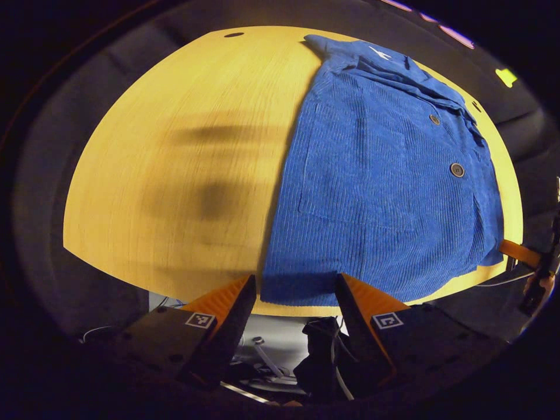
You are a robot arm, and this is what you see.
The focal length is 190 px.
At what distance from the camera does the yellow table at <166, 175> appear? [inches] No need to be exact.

7 in

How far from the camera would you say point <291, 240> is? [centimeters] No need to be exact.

15 cm

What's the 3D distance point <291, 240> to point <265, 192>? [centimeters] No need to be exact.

5 cm

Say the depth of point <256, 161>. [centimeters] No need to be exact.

17 cm

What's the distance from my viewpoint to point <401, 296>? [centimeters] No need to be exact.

14 cm

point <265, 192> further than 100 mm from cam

Yes

